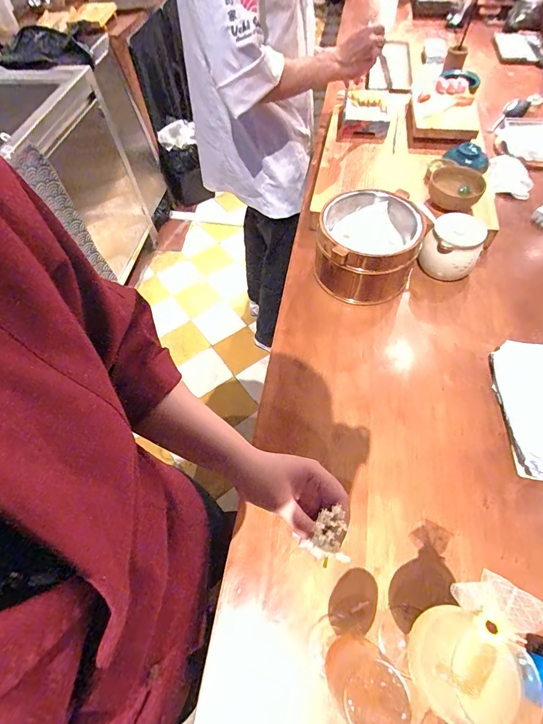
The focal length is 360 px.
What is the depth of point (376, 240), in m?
0.644
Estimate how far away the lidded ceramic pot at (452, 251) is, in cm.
72.4
